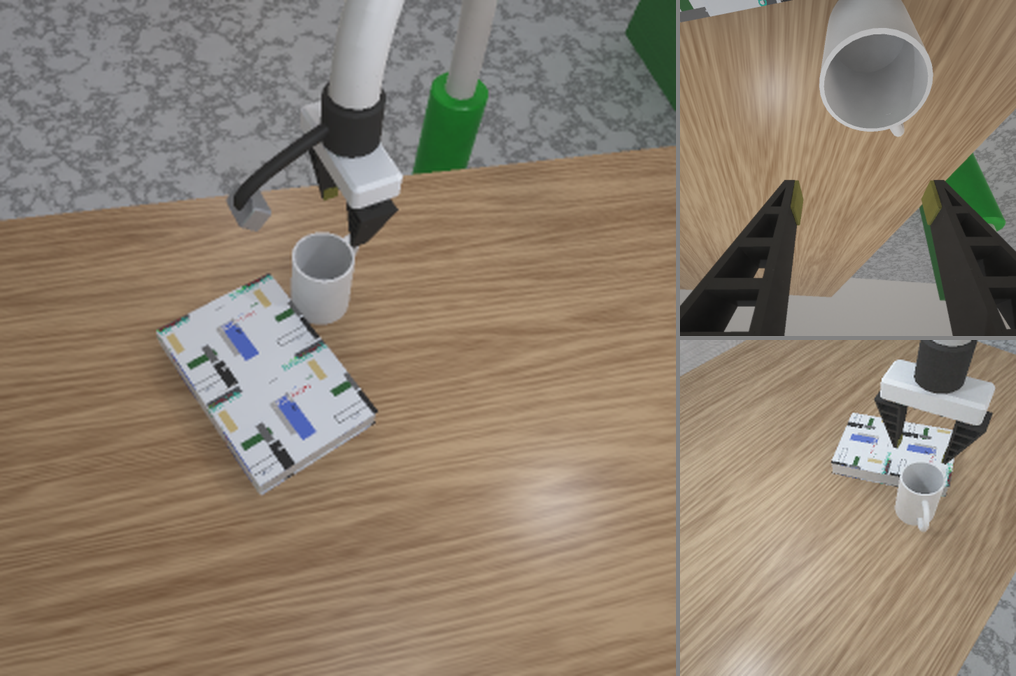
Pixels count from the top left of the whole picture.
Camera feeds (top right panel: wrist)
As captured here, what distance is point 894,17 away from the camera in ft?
0.445

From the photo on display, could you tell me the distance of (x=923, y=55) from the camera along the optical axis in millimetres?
134

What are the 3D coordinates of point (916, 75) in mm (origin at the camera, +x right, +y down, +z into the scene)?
(51, -69, 171)

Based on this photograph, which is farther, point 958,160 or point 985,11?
point 958,160

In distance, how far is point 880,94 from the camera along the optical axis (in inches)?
8.00

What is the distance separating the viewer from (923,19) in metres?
0.198

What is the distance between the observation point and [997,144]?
1.638m

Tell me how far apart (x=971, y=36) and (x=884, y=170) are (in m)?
0.202

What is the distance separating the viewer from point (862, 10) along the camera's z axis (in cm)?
14.4

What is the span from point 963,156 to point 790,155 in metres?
0.252

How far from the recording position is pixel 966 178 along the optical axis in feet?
1.653

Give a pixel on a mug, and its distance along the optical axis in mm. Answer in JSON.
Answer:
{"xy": [874, 66], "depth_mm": 226}

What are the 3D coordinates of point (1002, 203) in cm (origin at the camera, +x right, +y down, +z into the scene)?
(152.7, 35.7, 227.4)

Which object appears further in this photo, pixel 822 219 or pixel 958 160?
pixel 822 219

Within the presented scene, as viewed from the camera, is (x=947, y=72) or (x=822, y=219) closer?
(x=947, y=72)

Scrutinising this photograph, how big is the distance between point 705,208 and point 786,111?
0.310 meters

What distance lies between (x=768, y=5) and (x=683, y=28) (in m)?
0.083

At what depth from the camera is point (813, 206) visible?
1.464 feet
